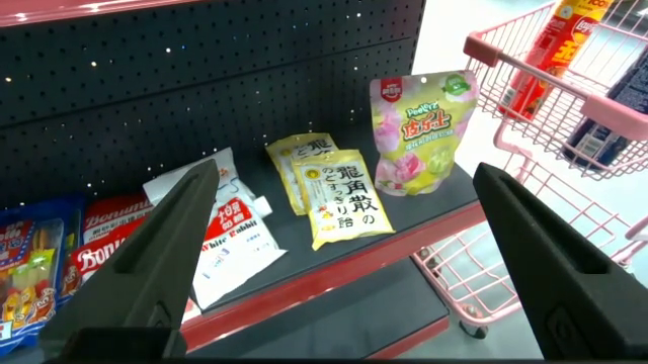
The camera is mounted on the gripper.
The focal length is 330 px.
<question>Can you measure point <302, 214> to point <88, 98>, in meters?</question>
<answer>~0.360 meters</answer>
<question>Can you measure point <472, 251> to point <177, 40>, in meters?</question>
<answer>~1.008 meters</answer>
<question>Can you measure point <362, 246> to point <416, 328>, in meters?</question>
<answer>~0.444 meters</answer>
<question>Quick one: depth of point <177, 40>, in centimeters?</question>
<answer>Around 48.2 centimeters.</answer>
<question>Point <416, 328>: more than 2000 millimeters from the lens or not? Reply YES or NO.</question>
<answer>NO.</answer>
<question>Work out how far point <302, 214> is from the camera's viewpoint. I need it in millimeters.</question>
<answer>552 millimeters, roughly.</answer>
